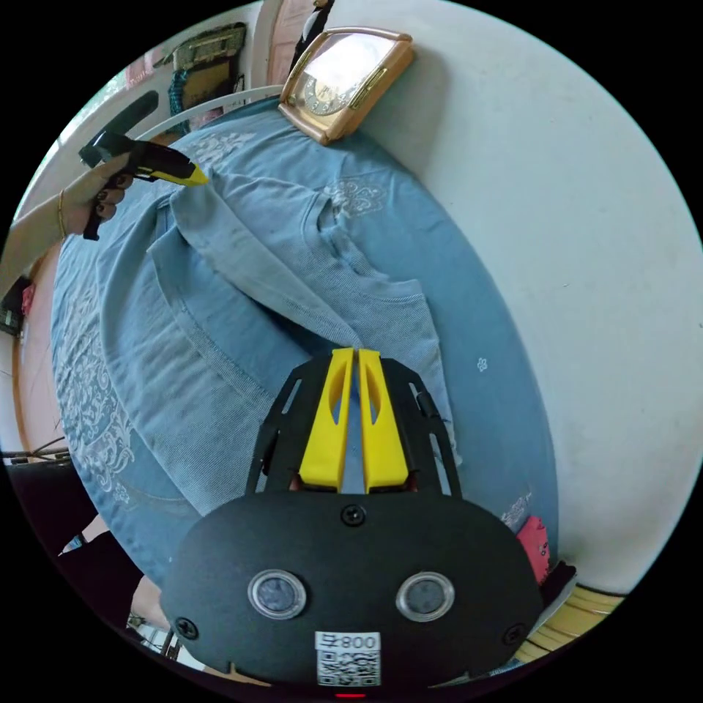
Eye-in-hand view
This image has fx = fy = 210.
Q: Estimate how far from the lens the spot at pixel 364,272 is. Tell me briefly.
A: 33.5 cm, roughly.
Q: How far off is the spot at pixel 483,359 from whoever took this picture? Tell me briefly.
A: About 36.3 cm.
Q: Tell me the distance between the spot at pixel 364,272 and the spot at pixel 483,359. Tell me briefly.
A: Around 28.3 cm, point to point.
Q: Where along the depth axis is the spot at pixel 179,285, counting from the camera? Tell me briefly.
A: Maybe 24.6 cm.
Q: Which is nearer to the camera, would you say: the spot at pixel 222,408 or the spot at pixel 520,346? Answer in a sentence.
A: The spot at pixel 222,408 is closer.
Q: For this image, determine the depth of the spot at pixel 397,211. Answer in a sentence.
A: Its depth is about 37.6 cm.
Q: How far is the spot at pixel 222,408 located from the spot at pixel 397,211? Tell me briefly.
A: Straight line: 48.3 cm.
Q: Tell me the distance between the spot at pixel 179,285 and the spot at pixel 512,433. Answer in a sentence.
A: That's roughly 70.1 cm.
